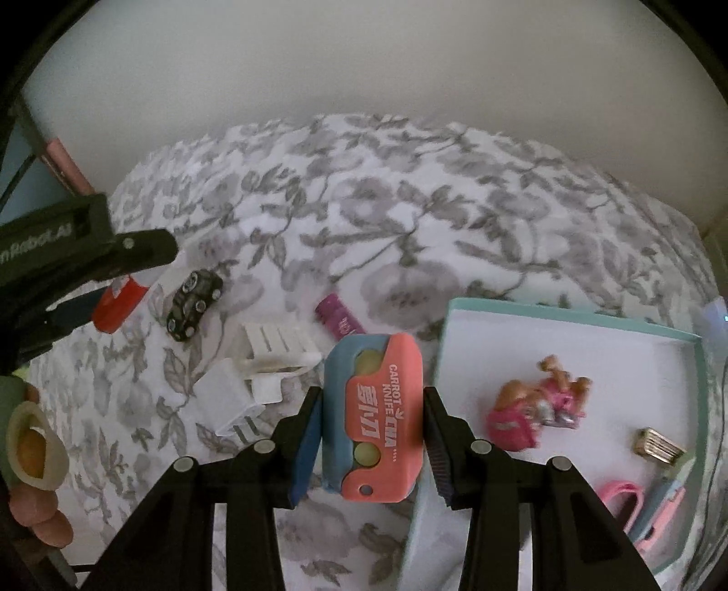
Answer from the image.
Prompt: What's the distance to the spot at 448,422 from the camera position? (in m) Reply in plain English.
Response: The spot at 448,422 appears at a camera distance of 0.090 m.

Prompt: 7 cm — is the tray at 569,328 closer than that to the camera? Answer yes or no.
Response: No

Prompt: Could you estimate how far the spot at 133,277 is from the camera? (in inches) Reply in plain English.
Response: The estimated depth of the spot at 133,277 from the camera is 4.1 in.

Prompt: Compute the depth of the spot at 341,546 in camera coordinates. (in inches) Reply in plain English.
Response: The distance between the lens and the spot at 341,546 is 5.7 in.

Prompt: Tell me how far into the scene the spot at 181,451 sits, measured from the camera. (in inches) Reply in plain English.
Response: The spot at 181,451 lies at roughly 7.1 in from the camera.

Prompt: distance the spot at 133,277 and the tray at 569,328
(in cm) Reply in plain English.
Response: Measured point to point, the spot at 133,277 and the tray at 569,328 are 28.1 cm apart.

